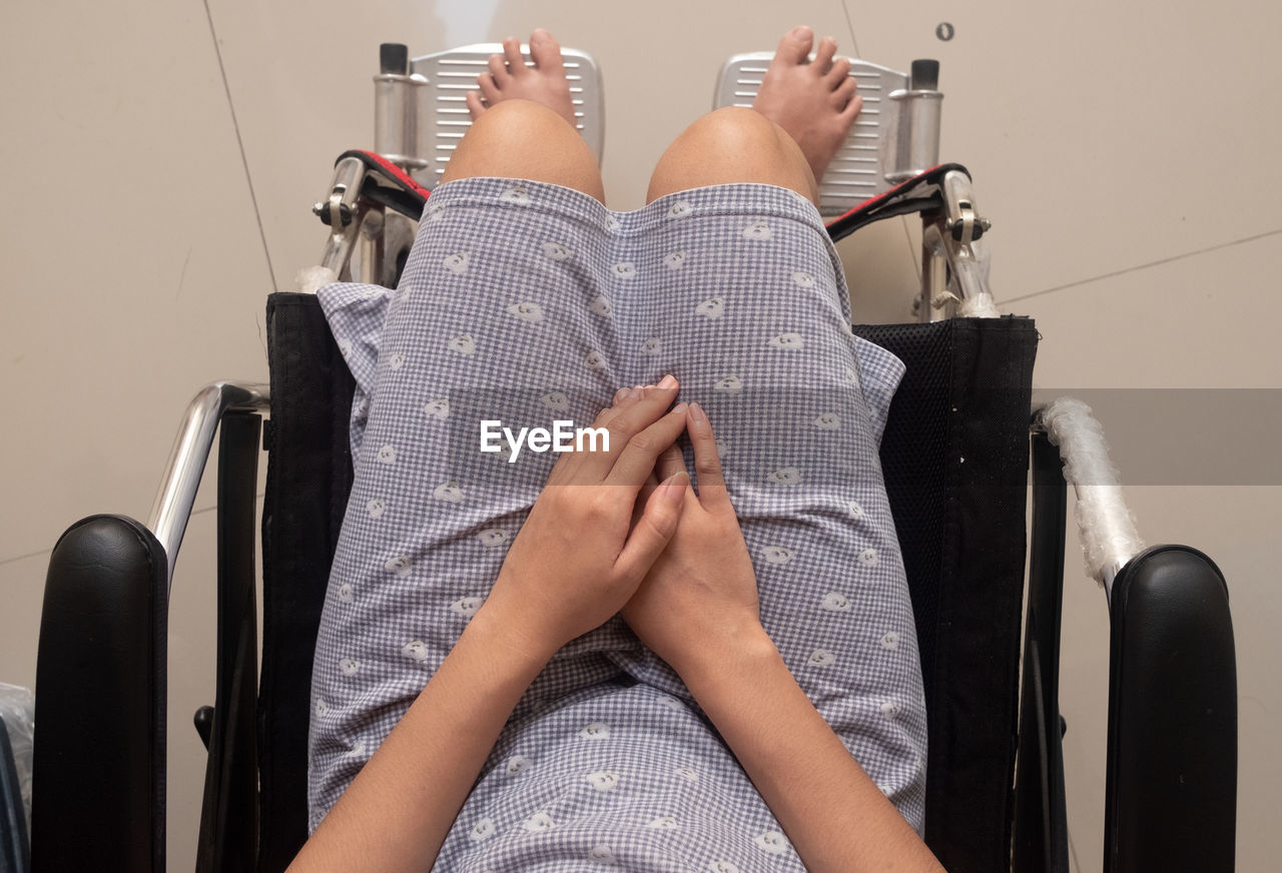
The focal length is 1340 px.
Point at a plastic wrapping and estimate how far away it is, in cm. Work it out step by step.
Position in the image: (1093, 489)
Endpoints: (1065, 397), (1116, 575)
Size in pixels = √((1116 − 1065)² + (575 − 397)²) = 185 px
Actual size ≈ 12.0 cm
Distance from the camera = focal length × actual size / size in pixels = 1340 × 12.0 / 185 = 86.9 cm
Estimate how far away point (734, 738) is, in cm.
82.5
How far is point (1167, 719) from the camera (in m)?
0.724
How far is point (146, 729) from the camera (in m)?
0.755
